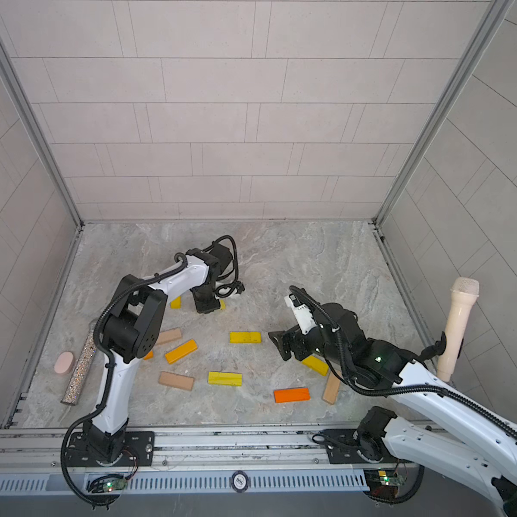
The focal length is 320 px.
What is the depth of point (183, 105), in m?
0.916
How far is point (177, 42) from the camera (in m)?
0.797
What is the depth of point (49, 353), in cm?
89.0
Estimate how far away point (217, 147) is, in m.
1.021
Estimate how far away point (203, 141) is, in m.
1.015
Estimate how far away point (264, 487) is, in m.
0.701
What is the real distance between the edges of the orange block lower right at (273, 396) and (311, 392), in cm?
9.9
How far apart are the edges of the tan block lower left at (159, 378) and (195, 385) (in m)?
0.098
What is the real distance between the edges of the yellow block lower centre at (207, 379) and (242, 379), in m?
0.095
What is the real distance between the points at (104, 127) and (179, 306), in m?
0.594
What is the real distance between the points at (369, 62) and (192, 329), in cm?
87.9
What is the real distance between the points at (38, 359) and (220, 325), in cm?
52.3
